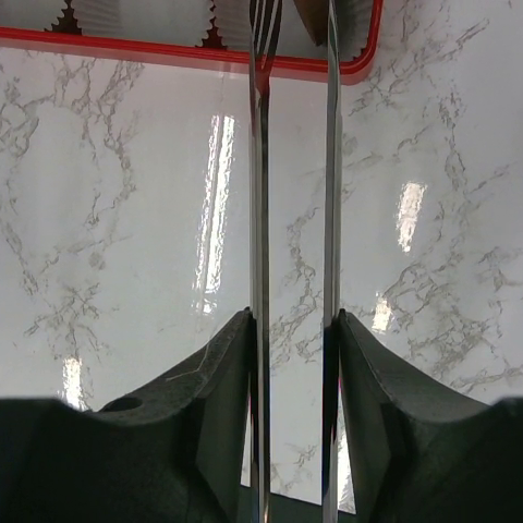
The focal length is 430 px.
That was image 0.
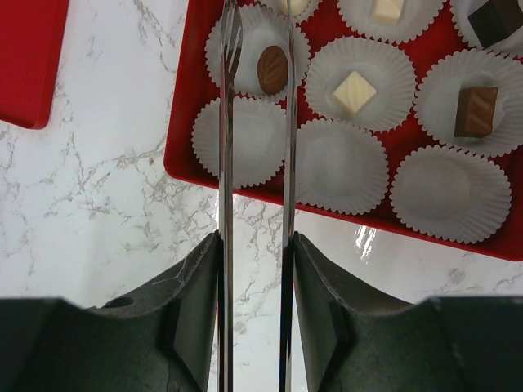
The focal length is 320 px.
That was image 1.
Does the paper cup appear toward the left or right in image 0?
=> left
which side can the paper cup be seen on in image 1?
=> right
